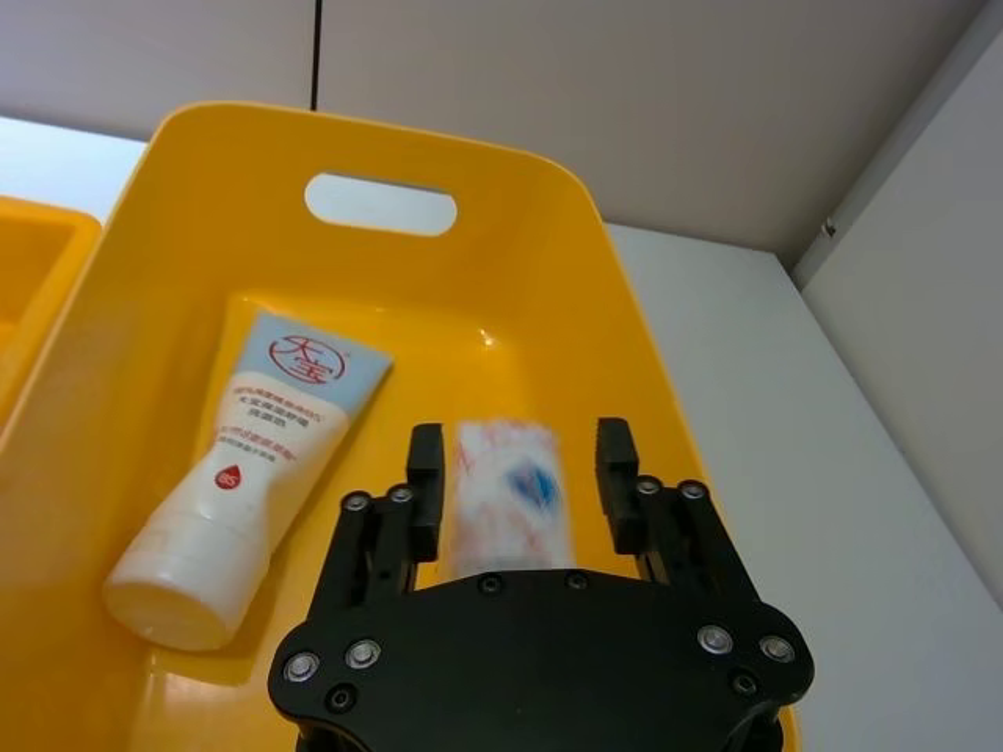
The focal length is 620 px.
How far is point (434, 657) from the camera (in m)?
0.104
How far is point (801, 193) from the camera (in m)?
0.455
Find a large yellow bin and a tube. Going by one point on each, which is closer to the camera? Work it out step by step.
Large yellow bin: pixel (506, 317), depth ≈ 34.0 cm
Tube: pixel (182, 586), depth ≈ 18.4 cm
Depths: 18.4 < 34.0
Closer: tube
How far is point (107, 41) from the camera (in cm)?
36.5
